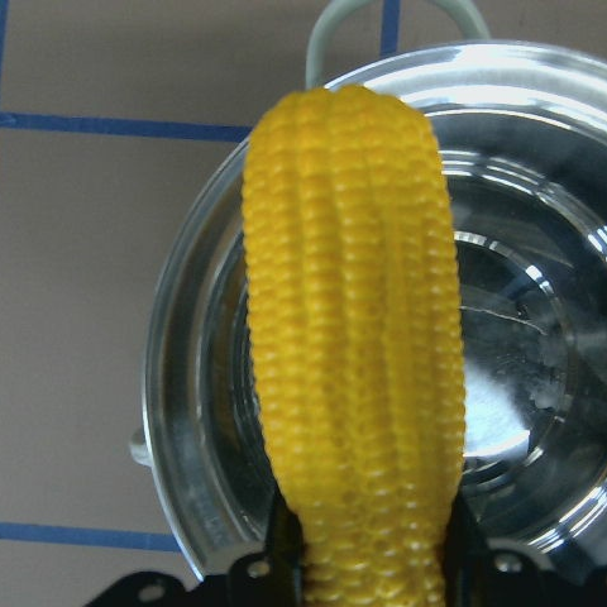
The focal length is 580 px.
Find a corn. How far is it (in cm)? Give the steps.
Pixel: (355, 323)
Edges: (252, 352), (460, 342)
Size in pixels = √((460 - 252)² + (352 - 342)²) = 208 px
Physical size ≈ 4.7 cm
Distance from the camera = focal length · physical size / size in pixels = 580 · 4.7 / 208 = 13.1 cm
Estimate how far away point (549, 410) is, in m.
0.31
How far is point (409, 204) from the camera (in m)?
0.13
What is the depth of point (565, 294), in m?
0.30
